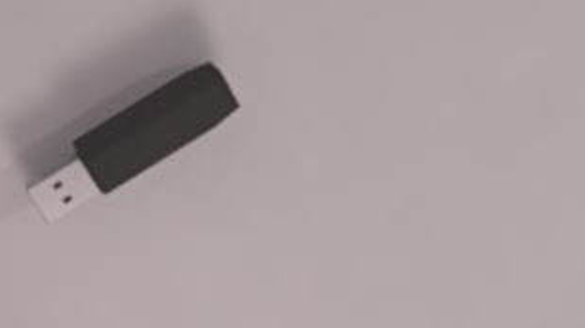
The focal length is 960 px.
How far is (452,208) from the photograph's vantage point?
0.744 ft

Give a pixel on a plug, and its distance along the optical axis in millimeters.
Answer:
(136, 140), 181 millimeters

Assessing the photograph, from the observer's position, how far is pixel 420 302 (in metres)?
0.233

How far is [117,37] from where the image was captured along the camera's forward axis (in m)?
0.186

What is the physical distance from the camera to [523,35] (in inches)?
8.56

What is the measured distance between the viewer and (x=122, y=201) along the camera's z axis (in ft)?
0.647
